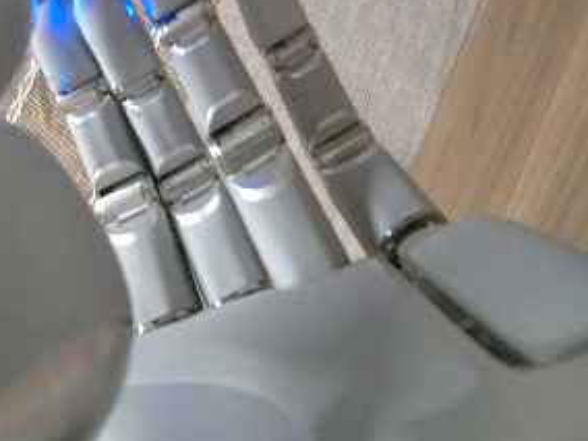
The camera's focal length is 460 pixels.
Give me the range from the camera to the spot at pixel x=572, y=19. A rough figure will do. 36cm or so.
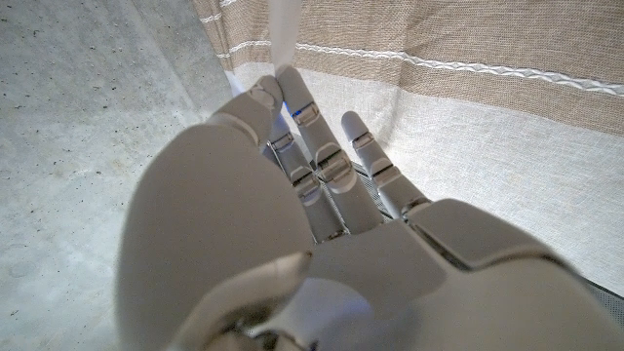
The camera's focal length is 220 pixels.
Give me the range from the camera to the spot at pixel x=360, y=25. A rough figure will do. 42cm or so.
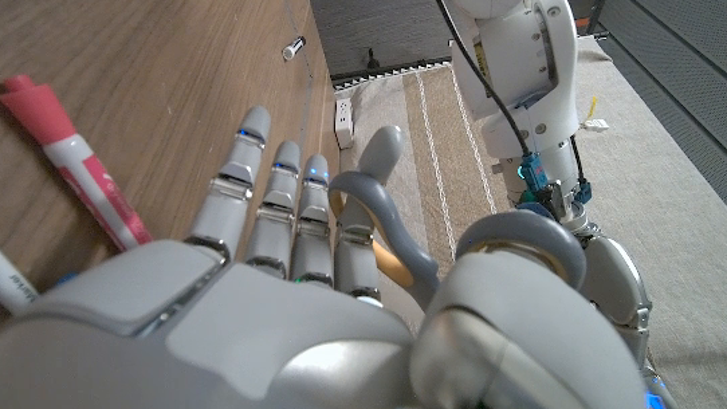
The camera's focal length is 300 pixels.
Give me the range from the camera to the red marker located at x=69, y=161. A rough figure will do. 15cm or so.
